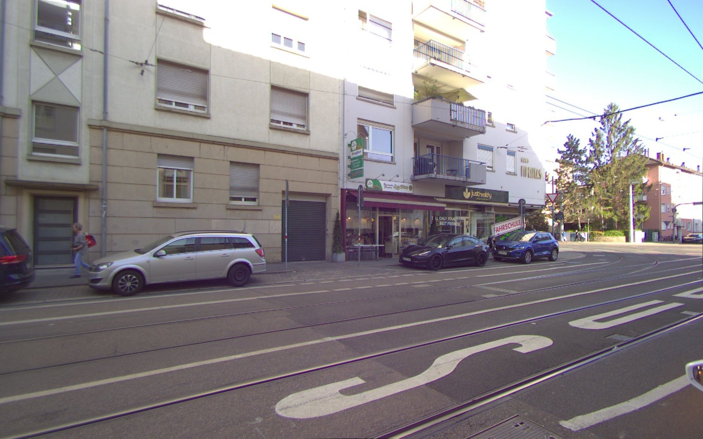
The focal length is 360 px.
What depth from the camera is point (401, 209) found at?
65.2 ft

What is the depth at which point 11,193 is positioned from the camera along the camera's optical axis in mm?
10515

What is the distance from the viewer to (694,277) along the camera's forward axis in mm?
11156

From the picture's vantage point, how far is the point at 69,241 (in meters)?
11.6

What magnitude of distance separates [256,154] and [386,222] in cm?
1080

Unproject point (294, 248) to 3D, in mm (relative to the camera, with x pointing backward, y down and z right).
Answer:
(-15834, 1096, -2625)

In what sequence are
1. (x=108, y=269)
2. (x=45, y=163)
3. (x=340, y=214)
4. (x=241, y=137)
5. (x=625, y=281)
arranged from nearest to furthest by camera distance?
(x=108, y=269)
(x=625, y=281)
(x=45, y=163)
(x=241, y=137)
(x=340, y=214)

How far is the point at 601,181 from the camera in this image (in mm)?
64005

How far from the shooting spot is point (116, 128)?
1191 centimetres

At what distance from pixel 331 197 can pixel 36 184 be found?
33.5 feet

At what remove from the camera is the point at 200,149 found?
43.8 ft

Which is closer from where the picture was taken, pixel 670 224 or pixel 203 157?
pixel 203 157

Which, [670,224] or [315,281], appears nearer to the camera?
[315,281]

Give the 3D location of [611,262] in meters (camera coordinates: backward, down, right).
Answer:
(-15.83, 1.68, 11.31)

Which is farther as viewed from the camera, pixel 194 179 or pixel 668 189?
pixel 668 189

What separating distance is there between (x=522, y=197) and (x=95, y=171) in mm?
23982

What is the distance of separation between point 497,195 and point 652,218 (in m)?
52.0

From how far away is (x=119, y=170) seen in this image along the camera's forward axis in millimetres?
11955

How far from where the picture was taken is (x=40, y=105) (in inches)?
506

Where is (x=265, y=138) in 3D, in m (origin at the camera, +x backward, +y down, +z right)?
(-14.74, -3.29, -3.62)

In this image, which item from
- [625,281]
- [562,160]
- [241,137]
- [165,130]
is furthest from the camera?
[562,160]

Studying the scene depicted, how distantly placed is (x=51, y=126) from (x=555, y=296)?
57.5ft

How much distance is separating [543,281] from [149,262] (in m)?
10.6
